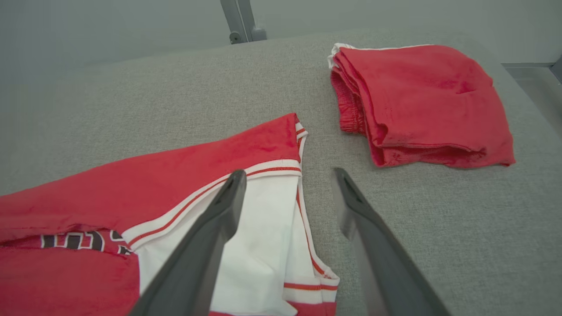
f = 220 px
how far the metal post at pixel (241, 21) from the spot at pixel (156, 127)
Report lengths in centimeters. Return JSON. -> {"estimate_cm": 47.4}
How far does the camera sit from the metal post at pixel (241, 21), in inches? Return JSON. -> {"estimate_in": 23.4}
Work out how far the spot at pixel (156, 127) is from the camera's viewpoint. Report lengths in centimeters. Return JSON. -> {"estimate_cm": 26.8}
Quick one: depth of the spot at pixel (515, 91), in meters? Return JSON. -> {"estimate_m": 0.256}
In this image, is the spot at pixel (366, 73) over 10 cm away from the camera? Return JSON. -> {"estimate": true}
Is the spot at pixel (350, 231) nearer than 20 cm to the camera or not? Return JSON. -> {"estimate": true}
